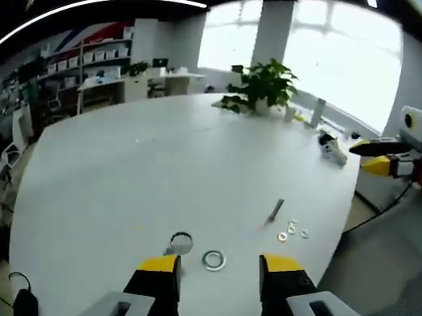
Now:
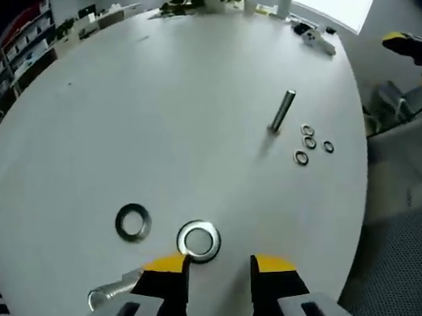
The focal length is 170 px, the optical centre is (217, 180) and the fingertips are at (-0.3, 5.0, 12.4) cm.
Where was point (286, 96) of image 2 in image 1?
[279, 201]
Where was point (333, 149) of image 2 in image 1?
[307, 237]
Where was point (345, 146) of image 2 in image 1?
[319, 236]
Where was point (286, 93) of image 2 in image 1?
[279, 199]
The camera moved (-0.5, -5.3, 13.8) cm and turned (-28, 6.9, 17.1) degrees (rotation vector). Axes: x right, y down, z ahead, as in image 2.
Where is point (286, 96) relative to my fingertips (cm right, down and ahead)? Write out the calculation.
Match in image 1: (279, 201)
Lens distortion: too large to triangulate
Depth by eye ≈ 14.3 cm
Right of the camera ≈ 6.8 cm
Down from the camera ≈ -8.2 cm
Offset = (right, down, depth) - fingertips = (6.8, -8.2, 14.3) - (-0.3, 5.0, 12.4) = (7.1, -13.2, 1.9) cm
Between the fingers? no
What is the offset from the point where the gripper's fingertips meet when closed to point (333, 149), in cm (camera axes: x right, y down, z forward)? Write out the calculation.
Match in image 1: (307, 237)
Lens distortion: large, but it mostly cancels out here
Without the rotation = (307, 237) rotated by (28, -6.9, -17.1) degrees = (282, 128)
Shift in x = 282 - 333 = -51 px
Pixels from centre = 282 - 217 = 65 px
Depth = (focal length × move right - pixels from centre × move ahead) / shift = (170 × (-0.5) - 65 × 13.8) / (-51) = (-85 - 897) / (-51) = -982 / (-51) = 19.3 cm
Right of the camera ≈ 15.9 cm
Down from the camera ≈ -4.2 cm
Offset = (right, down, depth) - fingertips = (15.9, -4.2, 19.3) - (-0.3, 5.0, 12.4) = (16.2, -9.2, 6.9) cm
Between the fingers? no
